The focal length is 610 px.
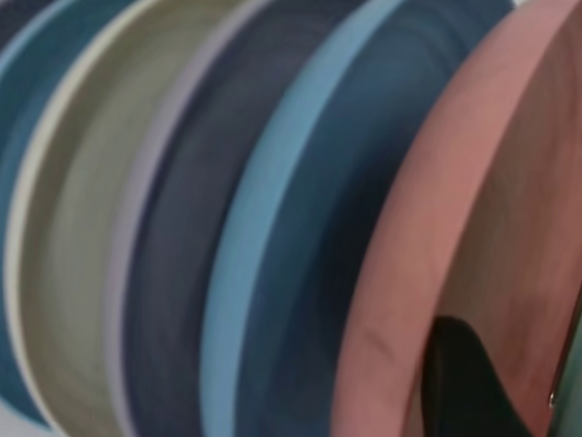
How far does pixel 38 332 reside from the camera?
0.589 feet

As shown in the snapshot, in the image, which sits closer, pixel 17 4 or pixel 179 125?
pixel 179 125

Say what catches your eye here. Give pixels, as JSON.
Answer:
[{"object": "pink plate", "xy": [439, 225]}]

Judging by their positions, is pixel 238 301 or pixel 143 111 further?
pixel 143 111

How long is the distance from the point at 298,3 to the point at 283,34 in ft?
0.036

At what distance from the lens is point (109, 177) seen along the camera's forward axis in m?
0.193

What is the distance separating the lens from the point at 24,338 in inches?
6.96

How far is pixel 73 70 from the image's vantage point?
0.577 ft

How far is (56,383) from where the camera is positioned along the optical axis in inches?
7.34

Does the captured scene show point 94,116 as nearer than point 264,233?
No

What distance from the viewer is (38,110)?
204mm

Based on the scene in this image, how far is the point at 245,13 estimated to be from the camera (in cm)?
16.7

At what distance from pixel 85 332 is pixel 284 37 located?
109mm

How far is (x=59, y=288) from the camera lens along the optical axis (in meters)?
0.184

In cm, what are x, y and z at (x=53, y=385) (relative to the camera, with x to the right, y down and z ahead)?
(-7.2, 5.0, 18.6)

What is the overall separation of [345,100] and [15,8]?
0.145 metres

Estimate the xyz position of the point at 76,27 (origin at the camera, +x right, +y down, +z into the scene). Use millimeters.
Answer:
(-72, -64, 206)

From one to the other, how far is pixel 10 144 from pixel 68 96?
0.042 m
